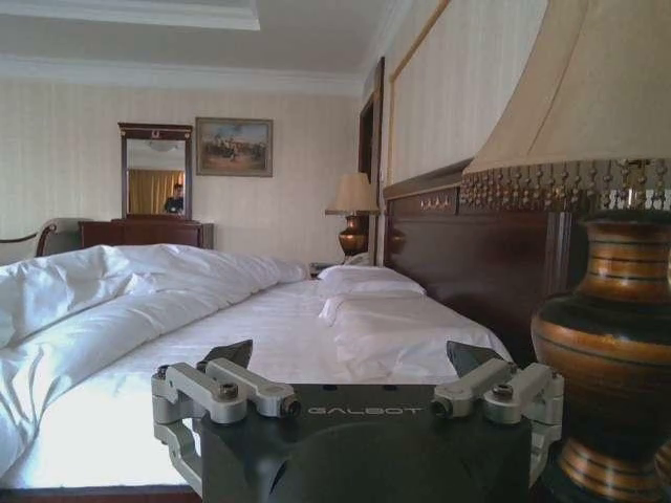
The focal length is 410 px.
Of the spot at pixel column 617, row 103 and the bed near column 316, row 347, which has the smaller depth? the spot at pixel column 617, row 103
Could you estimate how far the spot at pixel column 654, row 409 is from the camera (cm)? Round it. 44 centimeters
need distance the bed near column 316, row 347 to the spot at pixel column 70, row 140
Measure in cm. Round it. 418 centimeters
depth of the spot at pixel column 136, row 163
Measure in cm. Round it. 419 centimeters
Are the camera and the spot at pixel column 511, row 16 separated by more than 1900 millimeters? no
